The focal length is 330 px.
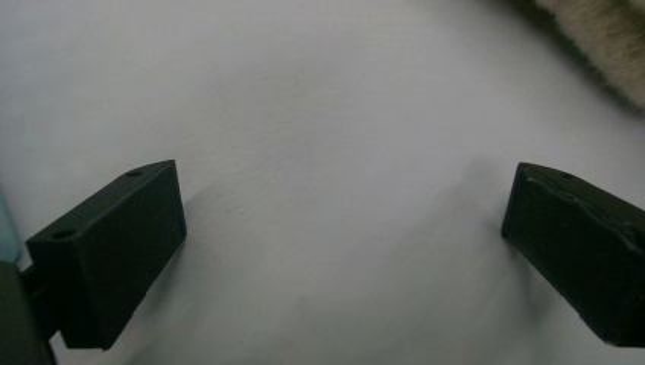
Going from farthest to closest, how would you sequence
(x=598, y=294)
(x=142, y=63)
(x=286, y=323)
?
1. (x=142, y=63)
2. (x=286, y=323)
3. (x=598, y=294)

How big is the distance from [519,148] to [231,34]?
0.11 meters

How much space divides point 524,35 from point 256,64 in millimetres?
107

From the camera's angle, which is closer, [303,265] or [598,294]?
[598,294]

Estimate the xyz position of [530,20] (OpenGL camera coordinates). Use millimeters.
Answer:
(85, 67, -135)

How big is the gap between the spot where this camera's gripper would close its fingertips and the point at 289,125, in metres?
0.03

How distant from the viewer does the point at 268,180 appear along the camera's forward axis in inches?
4.14

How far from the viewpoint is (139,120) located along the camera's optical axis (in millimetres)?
112

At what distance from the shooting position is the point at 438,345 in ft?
0.29

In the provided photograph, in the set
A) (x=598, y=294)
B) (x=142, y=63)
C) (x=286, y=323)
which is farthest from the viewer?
(x=142, y=63)

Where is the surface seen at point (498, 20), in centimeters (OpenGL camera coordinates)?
(7.2, 6.6, -13.4)

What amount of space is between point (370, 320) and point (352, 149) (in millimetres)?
52

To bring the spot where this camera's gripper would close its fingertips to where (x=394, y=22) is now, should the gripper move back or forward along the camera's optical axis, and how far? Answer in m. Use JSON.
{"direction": "forward", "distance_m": 0.020}

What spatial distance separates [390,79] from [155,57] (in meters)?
0.09

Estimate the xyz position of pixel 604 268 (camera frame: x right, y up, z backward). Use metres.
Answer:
(0.051, -0.015, -0.059)

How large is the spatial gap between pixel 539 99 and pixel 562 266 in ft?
0.25

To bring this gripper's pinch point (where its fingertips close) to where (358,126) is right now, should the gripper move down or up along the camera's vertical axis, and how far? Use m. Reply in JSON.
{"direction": "up", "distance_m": 0.021}

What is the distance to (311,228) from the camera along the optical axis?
0.326ft

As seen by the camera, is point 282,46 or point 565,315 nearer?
point 565,315

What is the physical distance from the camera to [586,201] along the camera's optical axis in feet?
0.21

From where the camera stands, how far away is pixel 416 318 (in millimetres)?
90

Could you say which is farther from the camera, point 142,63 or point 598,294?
point 142,63

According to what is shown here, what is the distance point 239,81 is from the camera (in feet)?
0.39

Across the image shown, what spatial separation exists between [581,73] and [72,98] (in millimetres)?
187

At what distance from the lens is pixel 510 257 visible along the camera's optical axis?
0.318 ft

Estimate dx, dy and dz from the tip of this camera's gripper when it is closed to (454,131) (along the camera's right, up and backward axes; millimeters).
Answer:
(35, 20, -2)

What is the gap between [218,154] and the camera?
0.11 metres
